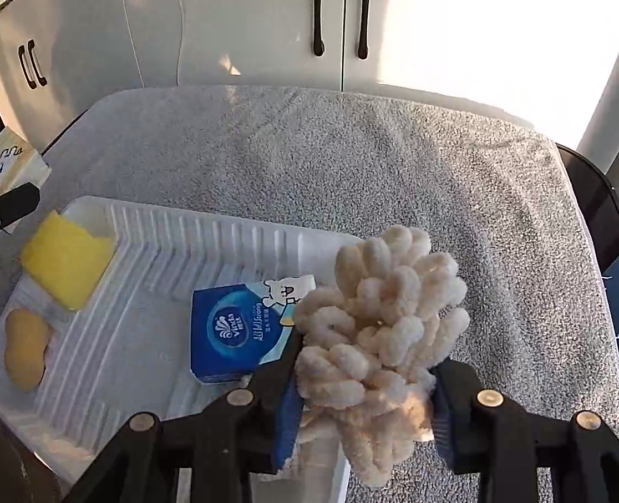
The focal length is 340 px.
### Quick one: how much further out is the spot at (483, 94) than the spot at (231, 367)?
235 mm

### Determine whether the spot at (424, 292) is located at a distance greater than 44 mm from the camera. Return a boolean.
true

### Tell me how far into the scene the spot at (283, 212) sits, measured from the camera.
266 mm

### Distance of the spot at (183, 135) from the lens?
350 mm

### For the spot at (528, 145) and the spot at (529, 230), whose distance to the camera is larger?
the spot at (528, 145)

